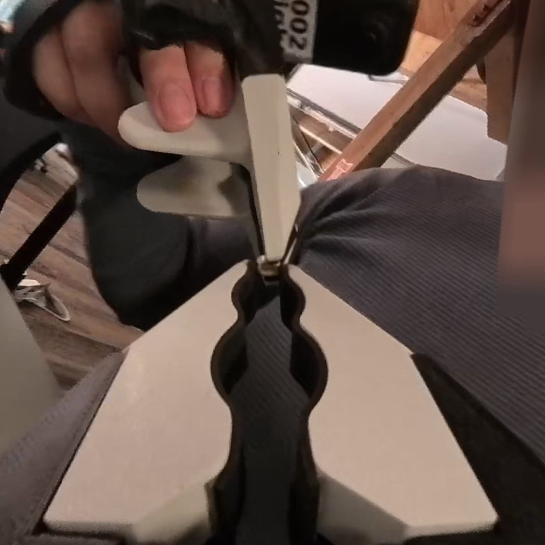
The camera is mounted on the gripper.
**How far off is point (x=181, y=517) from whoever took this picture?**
63 mm.

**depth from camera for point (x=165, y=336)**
100 mm.

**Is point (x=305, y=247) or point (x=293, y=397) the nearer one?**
Point (x=293, y=397).

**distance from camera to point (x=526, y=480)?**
68 mm.

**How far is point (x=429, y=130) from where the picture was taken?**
3805 mm.

